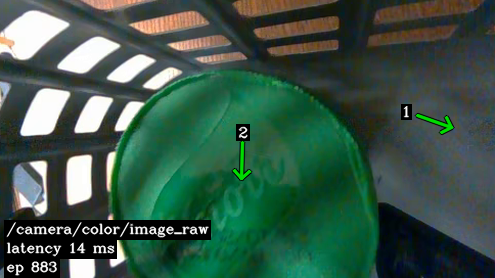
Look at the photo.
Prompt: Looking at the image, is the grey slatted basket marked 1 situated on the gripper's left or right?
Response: Relative to the end effector, the grey slatted basket marked 1 falls on the right.

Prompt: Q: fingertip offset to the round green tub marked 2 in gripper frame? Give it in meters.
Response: The hand-frame displacement from the fingertips to the round green tub marked 2 is 0.009 m right, 0.023 m up and 0.009 m back.

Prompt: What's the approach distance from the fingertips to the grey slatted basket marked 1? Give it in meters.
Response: The axial distance from the jaws to the grey slatted basket marked 1 is 0.044 m.

